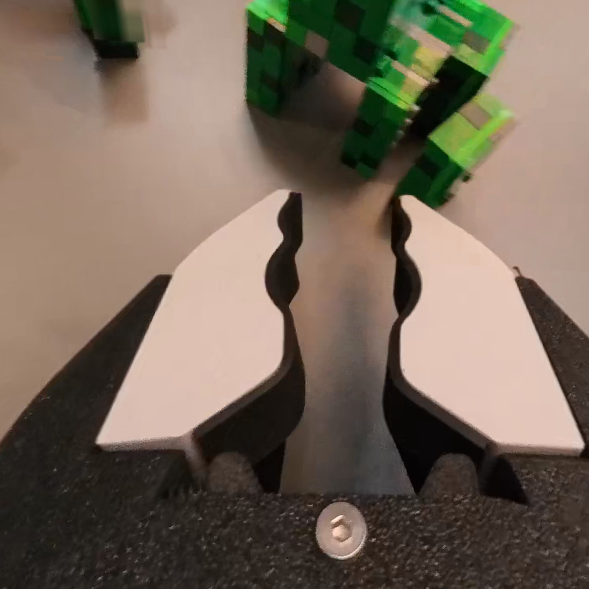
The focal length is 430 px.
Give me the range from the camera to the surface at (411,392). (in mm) It's roughly 71 millimeters from the lens.
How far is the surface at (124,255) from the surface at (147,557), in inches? Somewhere around 5.0 inches.
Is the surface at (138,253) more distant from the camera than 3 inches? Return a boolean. true
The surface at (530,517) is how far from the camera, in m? It's 0.052 meters away.
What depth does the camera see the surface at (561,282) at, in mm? Approximately 174 millimeters.
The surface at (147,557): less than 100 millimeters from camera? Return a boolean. true
